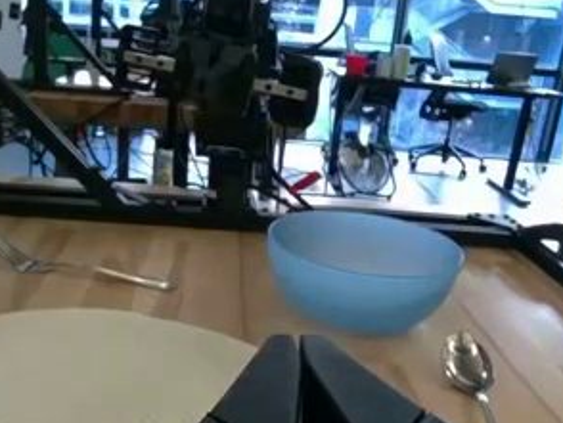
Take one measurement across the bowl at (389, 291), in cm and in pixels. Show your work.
True size ≈ 14.8 cm
Opposite edges: (271, 262), (453, 284)
Size in pixels = sqrt((453 - 271)^2 + (284 - 262)^2) = 183 px
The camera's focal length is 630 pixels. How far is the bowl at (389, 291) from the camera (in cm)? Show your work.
Depth = focal length * true size / size in pixels = 630 * 14.8 / 183 = 51.0 cm
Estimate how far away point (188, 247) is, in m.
0.693
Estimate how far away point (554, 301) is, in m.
0.628
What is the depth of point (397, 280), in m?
0.479
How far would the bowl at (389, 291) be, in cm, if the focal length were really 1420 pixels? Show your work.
Depth = focal length * true size / size in pixels = 1420 * 14.8 / 183 = 114.8 cm
